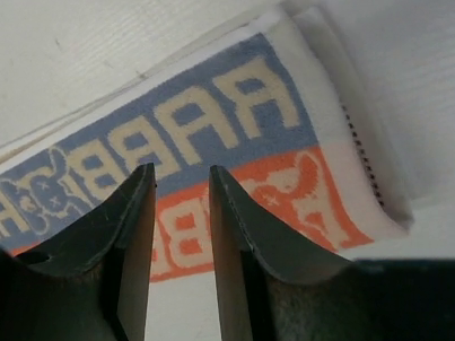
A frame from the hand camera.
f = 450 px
**In gripper-forward terms, how far away is the towel at (250, 104) from the tips? Report lengths in centimetres.**
I'd say 7.0 cm.

**Is the gripper to the left of the towel at (250, 104) in the image?**
yes

